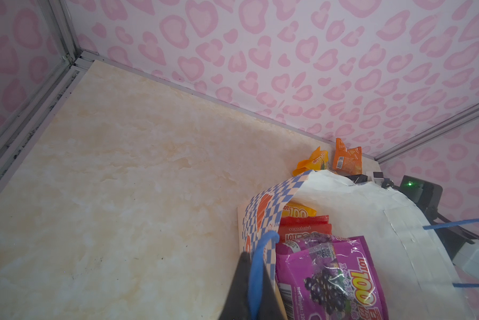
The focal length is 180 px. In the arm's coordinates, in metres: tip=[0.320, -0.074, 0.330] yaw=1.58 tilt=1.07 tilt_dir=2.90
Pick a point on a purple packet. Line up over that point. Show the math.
Purple packet: pixel (328, 281)
Going straight down, the gripper lands at: (176, 274)
Error right in the picture ~ 0.205 m
Error up in the picture ~ -0.012 m
Picture right, in the arm's axes = (cos(yaw), sin(yaw)) = (cos(1.58), sin(1.58)) = (-0.009, 1.000)
Picture up, in the arm's axes = (-sin(yaw), cos(yaw)) = (-1.000, -0.009)
Move = error right * picture right + error up * picture up = 0.205 * (-0.009, 1.000) + (-0.012) * (-1.000, -0.009) = (0.010, 0.205) m
New position = tip + move = (0.320, -0.074) + (0.010, 0.205) = (0.330, 0.131) m
Length of the move = sqrt(0.010**2 + 0.205**2) = 0.205 m
Lined up to begin with (within 0.02 m)? 0.205 >= 0.02, so no
